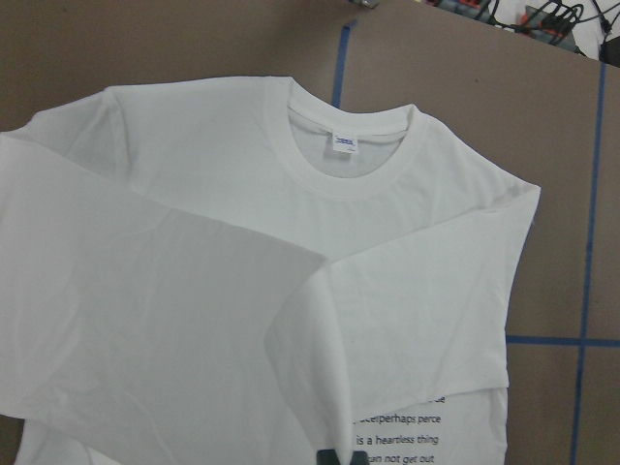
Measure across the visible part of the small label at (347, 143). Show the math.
True size ≈ 2.8 cm
Opposite edges: (332, 141), (356, 145)
Apparent size = √((356 - 332)² + (145 - 141)²) = 24 px
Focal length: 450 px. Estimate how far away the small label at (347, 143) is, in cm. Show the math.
Distance = focal length × true size / apparent size = 450 × 2.8 / 24 = 52.5 cm
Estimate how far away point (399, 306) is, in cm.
51.5
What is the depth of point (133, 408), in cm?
30.2
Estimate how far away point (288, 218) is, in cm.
47.5
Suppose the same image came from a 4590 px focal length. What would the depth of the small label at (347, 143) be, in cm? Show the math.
Distance = focal length × true size / apparent size = 4590 × 2.8 / 24 = 535.5 cm
